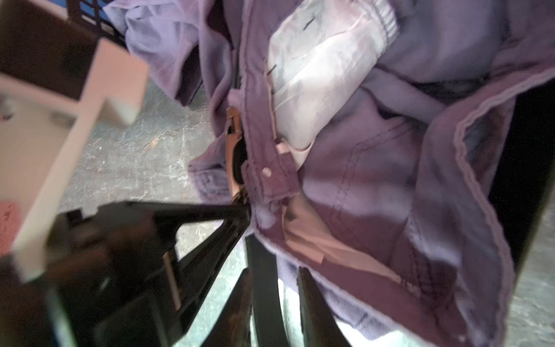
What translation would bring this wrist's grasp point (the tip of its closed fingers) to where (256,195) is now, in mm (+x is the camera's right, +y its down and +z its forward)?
(-14, -34, 58)

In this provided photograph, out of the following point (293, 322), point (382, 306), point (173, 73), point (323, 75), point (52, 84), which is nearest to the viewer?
point (52, 84)

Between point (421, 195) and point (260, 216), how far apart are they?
0.379 ft

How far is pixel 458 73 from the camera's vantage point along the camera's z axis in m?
0.135

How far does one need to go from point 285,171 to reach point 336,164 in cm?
4.6

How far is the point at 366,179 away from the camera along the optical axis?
16.1cm

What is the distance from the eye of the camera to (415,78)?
5.71 inches

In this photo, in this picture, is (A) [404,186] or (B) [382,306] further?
(A) [404,186]

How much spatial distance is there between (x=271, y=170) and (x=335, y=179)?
58mm

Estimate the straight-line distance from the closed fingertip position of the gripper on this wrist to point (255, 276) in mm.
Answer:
95

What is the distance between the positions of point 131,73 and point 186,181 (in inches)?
7.27

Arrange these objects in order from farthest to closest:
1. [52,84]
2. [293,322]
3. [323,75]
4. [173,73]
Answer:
[173,73] > [293,322] > [323,75] > [52,84]

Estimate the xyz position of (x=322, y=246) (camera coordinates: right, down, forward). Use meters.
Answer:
(0.038, 0.055, 0.153)

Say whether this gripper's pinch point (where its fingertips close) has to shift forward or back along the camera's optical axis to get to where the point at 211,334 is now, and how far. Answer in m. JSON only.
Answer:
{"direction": "back", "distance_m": 0.035}

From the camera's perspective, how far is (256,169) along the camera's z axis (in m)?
0.149

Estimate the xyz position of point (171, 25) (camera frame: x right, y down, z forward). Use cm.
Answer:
(-13.5, -18.0, 25.6)

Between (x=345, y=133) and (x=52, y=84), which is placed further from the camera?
(x=345, y=133)

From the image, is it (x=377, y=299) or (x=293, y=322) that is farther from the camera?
(x=293, y=322)

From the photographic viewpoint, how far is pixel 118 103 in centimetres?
8.8

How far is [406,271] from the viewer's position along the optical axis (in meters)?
0.145

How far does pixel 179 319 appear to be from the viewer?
0.100m

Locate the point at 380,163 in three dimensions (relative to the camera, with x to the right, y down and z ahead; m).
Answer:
(0.085, -0.006, 0.155)

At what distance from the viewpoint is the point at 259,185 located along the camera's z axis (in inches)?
5.84

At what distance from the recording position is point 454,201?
0.111m

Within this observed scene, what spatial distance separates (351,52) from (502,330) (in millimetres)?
165

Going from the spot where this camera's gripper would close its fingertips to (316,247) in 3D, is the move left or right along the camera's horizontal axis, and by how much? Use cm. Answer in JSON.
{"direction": "right", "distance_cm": 3.3}

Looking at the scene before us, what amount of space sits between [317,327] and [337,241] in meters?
0.103
